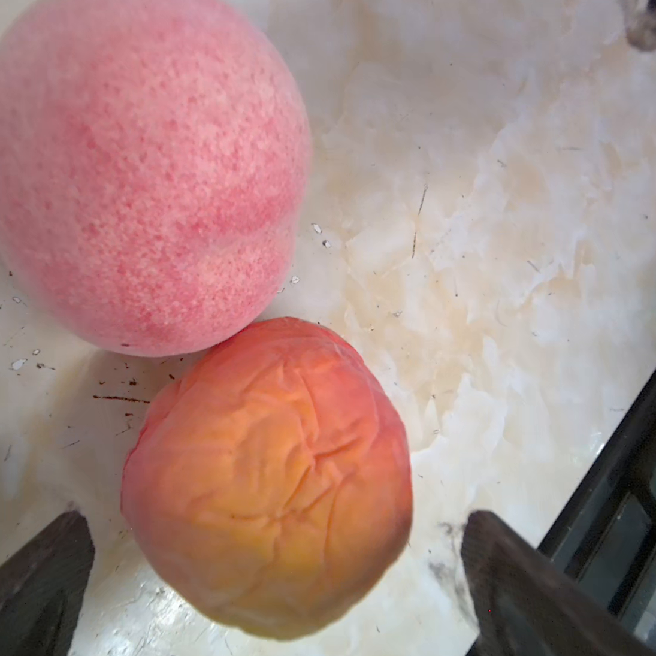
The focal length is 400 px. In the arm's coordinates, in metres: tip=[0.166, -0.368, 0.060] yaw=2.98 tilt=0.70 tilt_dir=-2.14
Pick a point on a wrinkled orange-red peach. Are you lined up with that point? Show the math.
Wrinkled orange-red peach: pixel (271, 480)
Spot straight below the gripper: (271, 538)
Error right in the picture ≈ -0.005 m
Error up in the picture ≈ 0.015 m
Picture right, in the arm's axes = (cos(yaw), sin(yaw)) = (cos(2.98), sin(2.98)) = (-0.987, 0.161)
Picture up, in the arm's axes = (-sin(yaw), cos(yaw)) = (-0.161, -0.987)
Move = error right × picture right + error up × picture up = -0.005 × (-0.987, 0.161) + 0.015 × (-0.161, -0.987) = (0.003, -0.016) m
New position = tip + move = (0.166, -0.368) + (0.003, -0.016) = (0.169, -0.384) m
Distance to move = √(0.003² + (-0.016)²) = 0.016 m
Lined up (within 0.02 m)? 0.016 < 0.02, so yes
